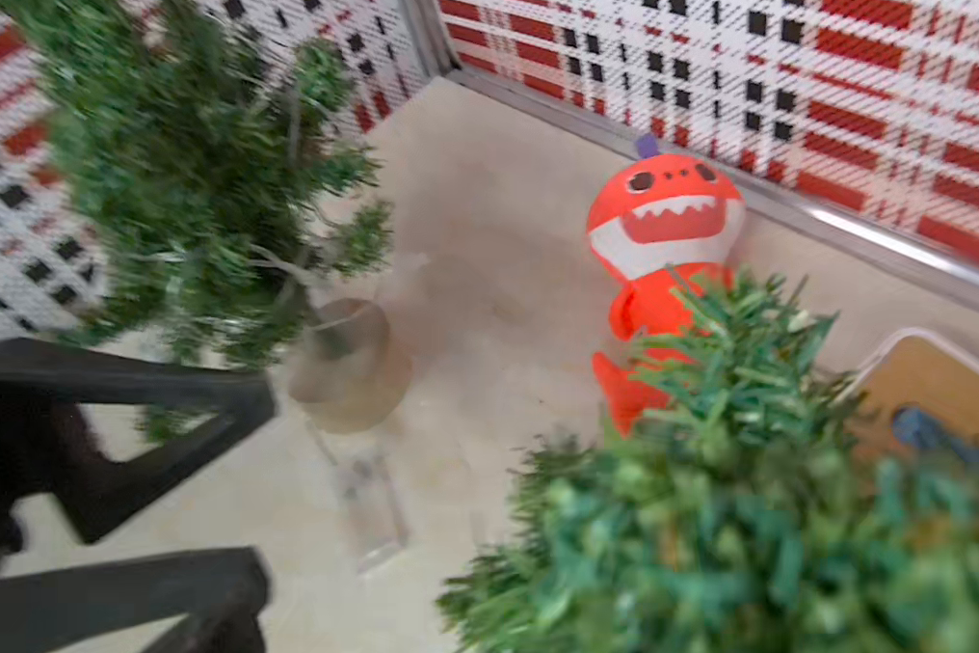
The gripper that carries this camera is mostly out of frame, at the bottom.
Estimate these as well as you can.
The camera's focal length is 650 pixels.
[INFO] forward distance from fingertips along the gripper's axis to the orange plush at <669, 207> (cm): 40.6
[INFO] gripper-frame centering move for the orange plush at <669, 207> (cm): 8.3 to the right, 9.0 down
